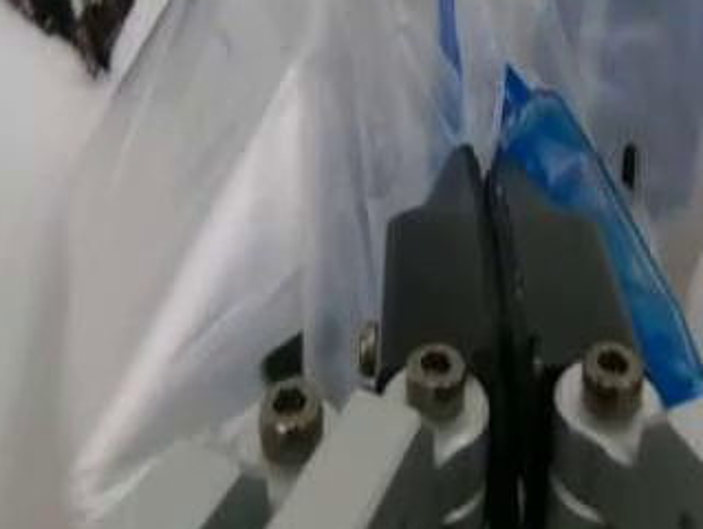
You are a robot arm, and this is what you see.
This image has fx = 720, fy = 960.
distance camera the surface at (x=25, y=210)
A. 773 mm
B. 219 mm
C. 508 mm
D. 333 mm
B
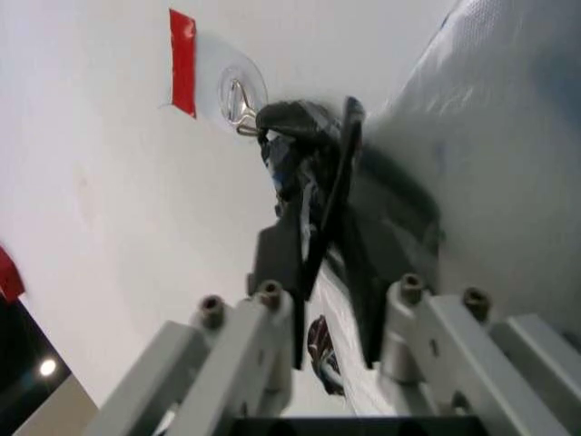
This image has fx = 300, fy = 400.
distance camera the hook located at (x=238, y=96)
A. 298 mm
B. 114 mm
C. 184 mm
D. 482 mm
C
